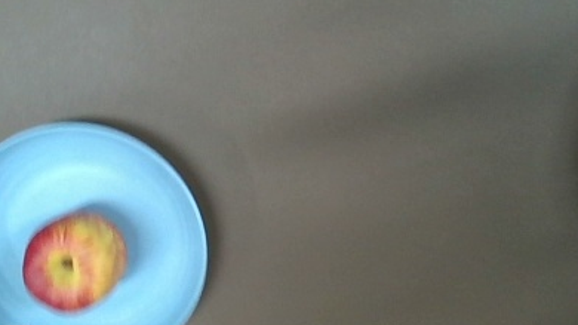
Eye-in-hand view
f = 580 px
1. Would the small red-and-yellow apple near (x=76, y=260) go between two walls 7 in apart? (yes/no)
yes
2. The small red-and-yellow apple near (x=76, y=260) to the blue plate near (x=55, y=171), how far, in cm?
8 cm
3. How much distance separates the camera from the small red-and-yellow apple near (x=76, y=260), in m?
0.40 m
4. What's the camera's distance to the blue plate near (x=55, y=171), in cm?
45 cm
